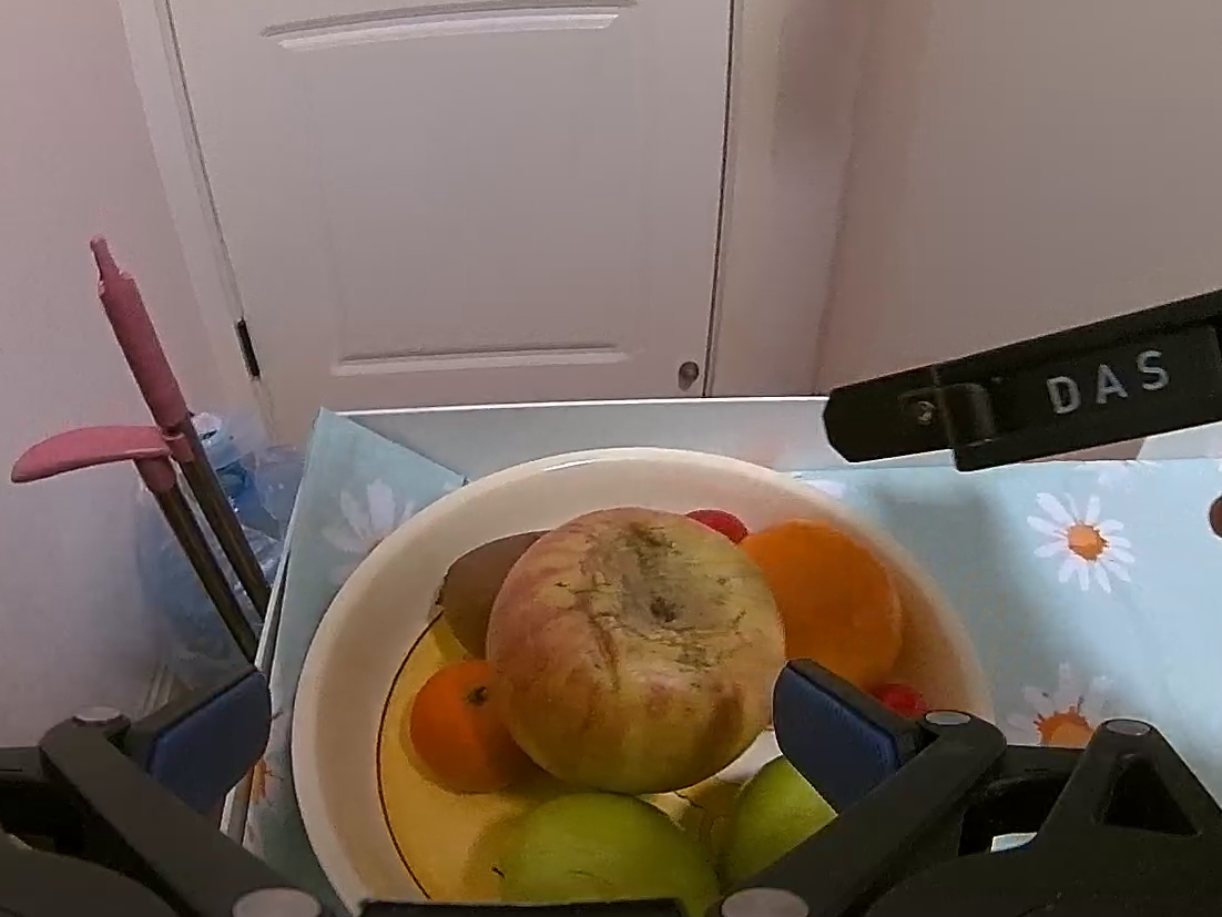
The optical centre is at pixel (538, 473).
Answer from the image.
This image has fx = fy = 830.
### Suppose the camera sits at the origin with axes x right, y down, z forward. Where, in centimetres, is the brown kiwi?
-1.5, 2.9, 25.2

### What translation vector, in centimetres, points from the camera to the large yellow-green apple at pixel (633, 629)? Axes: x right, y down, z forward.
2.3, 3.0, 17.3

